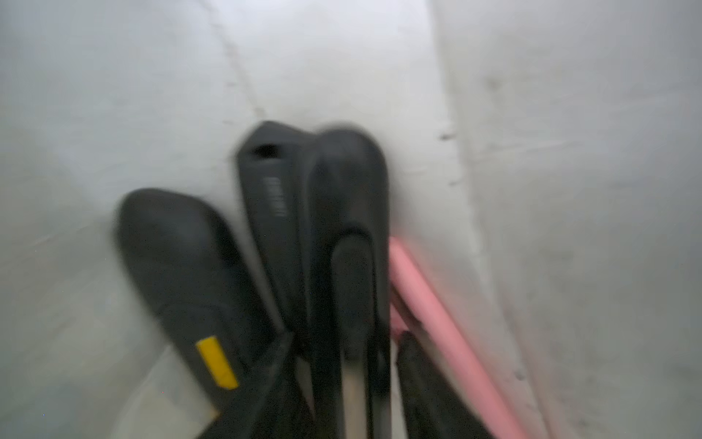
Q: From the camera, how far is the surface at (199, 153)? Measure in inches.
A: 4.0
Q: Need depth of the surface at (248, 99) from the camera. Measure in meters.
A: 0.095
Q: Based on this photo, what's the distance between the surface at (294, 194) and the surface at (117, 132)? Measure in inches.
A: 3.2
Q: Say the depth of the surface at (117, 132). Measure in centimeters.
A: 10.0
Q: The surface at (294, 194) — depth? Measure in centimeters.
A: 8.1
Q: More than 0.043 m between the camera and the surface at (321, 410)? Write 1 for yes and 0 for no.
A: 1
